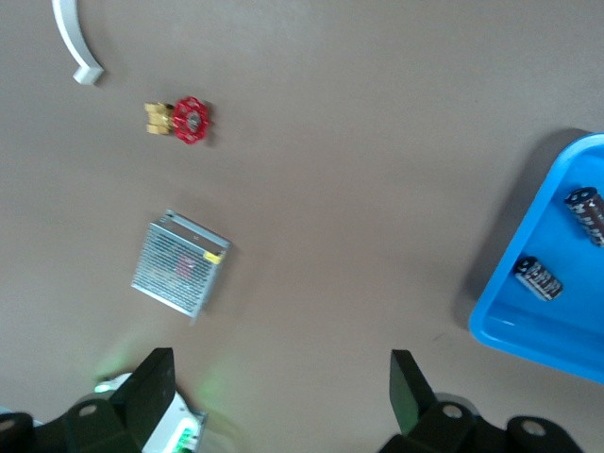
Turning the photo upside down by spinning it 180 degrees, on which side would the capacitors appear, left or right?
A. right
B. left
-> B
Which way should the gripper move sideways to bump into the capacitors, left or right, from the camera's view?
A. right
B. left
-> A
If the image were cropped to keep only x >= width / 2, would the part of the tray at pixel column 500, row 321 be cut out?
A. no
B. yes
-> A
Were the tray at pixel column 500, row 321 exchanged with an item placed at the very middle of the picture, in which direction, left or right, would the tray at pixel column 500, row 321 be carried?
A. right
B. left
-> B
